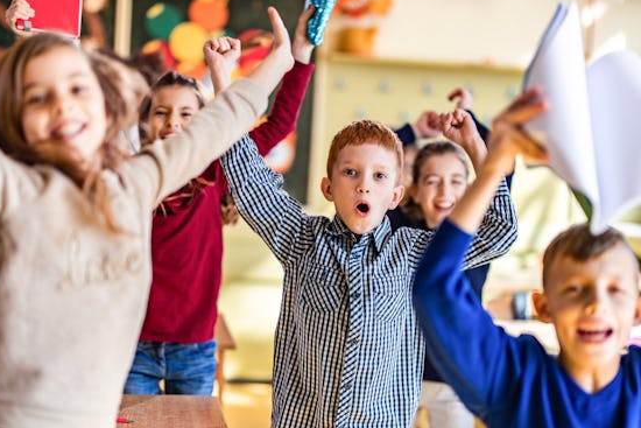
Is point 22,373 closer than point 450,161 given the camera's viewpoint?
Yes

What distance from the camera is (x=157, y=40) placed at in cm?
521

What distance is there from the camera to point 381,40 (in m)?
5.44

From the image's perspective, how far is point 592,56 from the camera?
222 inches

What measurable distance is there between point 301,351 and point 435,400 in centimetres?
125

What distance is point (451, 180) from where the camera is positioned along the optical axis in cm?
302

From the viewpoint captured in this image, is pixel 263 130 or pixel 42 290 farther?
pixel 263 130

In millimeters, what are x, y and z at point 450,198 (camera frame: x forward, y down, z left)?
(2988, -46, -397)

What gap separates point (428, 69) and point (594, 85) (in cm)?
417

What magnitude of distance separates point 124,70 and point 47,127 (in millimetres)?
206

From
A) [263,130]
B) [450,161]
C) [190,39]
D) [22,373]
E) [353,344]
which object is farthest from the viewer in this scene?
[190,39]

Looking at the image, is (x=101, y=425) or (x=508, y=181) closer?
(x=101, y=425)

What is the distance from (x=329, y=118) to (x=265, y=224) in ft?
11.5

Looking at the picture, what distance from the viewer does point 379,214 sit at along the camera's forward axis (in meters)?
1.94

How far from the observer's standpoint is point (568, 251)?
143 centimetres

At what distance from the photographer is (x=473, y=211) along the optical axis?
50.6 inches

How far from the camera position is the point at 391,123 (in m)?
5.45

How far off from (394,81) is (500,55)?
2.04ft

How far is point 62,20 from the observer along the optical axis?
7.06 ft

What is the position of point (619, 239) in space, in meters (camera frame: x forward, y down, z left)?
(1.44, 0.04, -0.44)

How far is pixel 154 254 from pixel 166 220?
10cm

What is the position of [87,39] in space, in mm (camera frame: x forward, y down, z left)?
(5164, -925, 1231)

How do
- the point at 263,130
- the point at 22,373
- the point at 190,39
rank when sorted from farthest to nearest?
the point at 190,39 > the point at 263,130 > the point at 22,373
